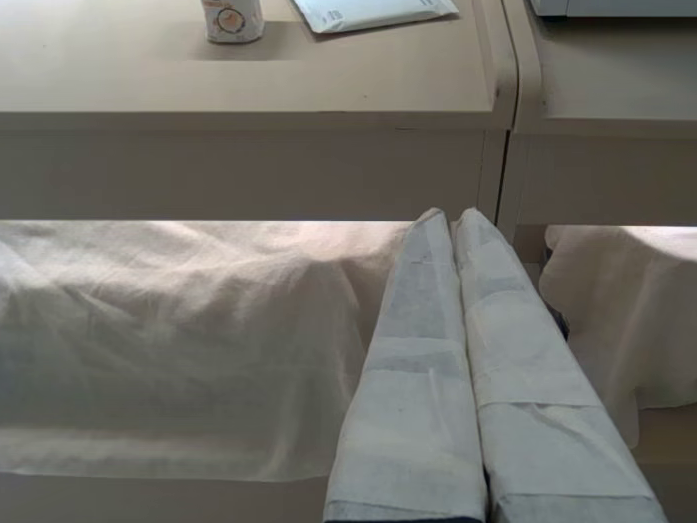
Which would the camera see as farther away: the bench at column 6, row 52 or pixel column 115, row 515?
Pixel column 115, row 515
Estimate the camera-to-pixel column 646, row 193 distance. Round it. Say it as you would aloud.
Forty-six centimetres
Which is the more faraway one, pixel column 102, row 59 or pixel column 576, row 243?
Pixel column 576, row 243
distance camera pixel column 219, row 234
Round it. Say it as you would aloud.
Eighty centimetres
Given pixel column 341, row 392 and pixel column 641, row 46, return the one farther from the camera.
Pixel column 341, row 392
